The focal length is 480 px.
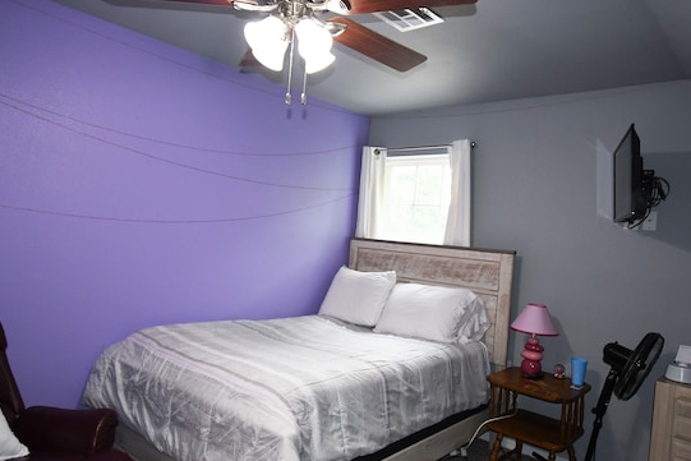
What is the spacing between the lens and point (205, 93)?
3.39 metres

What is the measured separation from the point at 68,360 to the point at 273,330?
1.20 meters

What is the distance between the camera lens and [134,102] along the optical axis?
3045mm

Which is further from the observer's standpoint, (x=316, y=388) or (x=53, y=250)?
(x=53, y=250)

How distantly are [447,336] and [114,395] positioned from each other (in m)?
2.03

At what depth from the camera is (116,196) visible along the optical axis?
2993 mm

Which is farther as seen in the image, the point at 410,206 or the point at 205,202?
the point at 410,206

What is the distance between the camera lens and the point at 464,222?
3.77 metres

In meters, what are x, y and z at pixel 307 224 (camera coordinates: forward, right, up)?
(4.11, -0.32, 0.05)

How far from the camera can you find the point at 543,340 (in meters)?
3.35

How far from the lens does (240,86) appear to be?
3586mm

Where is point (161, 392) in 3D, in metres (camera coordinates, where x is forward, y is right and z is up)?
(2.35, -0.89, -0.79)

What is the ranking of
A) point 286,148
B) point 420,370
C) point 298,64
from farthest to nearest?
point 286,148, point 298,64, point 420,370

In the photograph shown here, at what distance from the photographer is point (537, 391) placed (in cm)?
281

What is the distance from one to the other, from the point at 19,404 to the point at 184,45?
7.40 ft

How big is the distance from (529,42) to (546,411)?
7.99ft

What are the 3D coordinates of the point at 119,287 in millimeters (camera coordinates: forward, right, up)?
(3027, -1404, -358)

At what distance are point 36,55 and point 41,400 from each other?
1905 millimetres

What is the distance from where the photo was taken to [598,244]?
3.16 metres

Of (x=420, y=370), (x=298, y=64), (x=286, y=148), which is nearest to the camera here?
(x=420, y=370)

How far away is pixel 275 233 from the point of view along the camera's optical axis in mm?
3879

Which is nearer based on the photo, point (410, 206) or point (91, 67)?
point (91, 67)

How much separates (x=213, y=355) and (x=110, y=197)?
1.22 m
